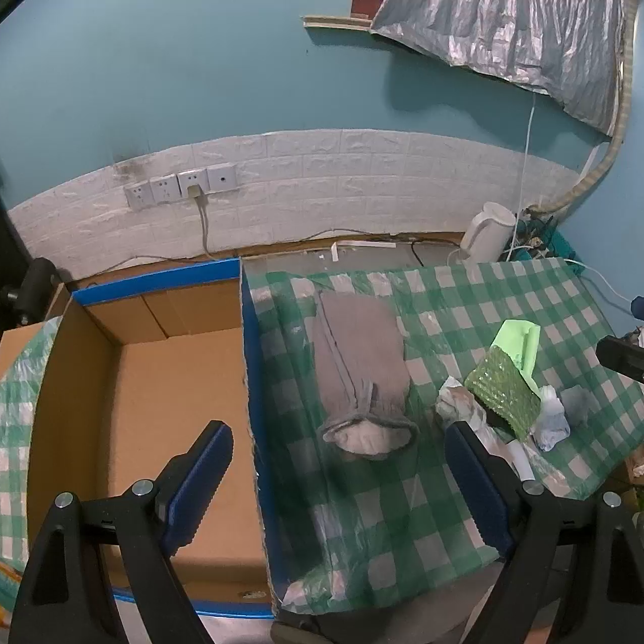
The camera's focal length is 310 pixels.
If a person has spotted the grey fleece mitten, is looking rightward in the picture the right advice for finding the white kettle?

yes

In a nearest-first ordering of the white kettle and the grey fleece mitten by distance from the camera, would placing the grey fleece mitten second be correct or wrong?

wrong

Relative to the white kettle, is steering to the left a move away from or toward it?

away from

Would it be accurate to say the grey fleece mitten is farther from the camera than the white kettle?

no

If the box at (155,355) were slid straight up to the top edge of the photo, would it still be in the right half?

no

